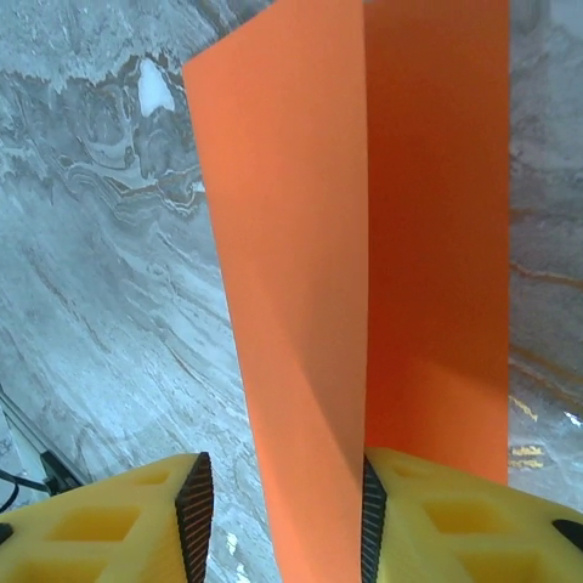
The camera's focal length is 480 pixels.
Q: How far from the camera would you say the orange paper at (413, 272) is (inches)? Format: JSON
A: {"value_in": 4.2}
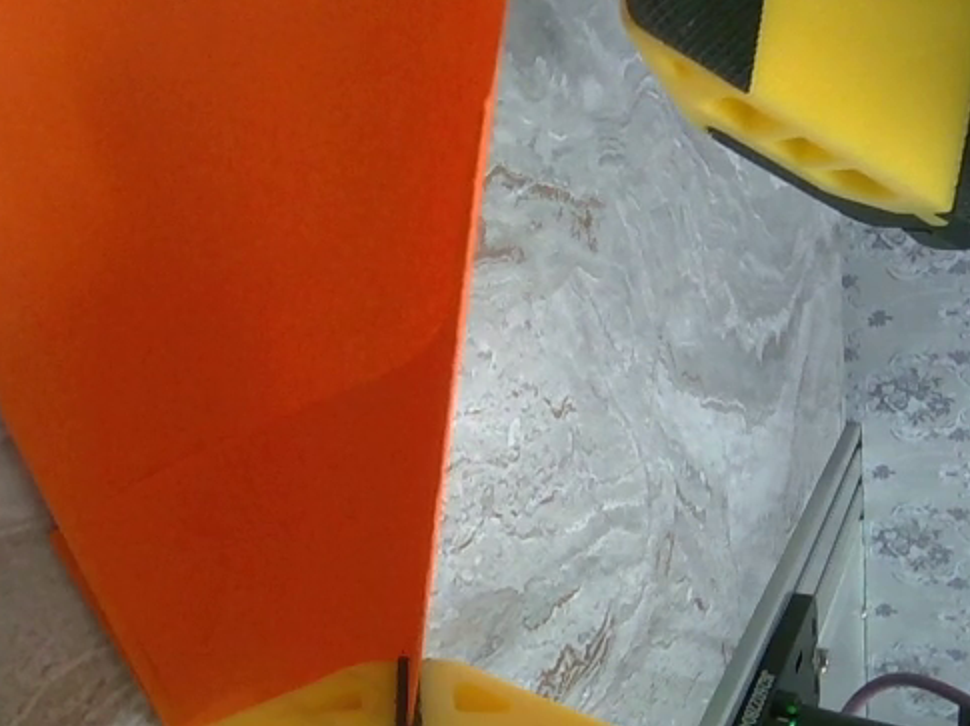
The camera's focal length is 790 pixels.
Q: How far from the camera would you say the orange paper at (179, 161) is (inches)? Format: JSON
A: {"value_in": 3.4}
